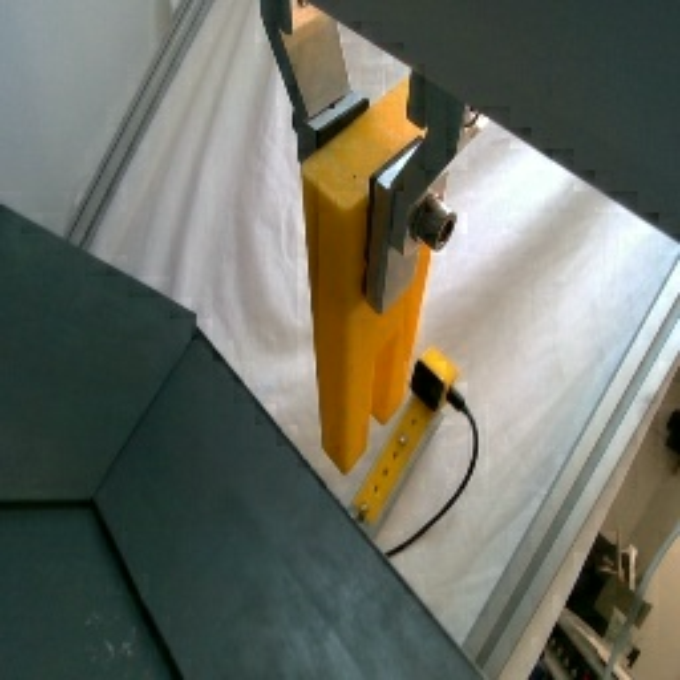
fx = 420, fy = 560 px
* **nearer to lens (point (243, 341) / point (436, 120)):** point (436, 120)
* **nearer to lens (point (548, 482) / point (336, 251)):** point (336, 251)
* **nearer to lens (point (94, 224) / point (428, 70)):** point (428, 70)
* **camera-to-point (142, 179) distance (meters):** 0.873
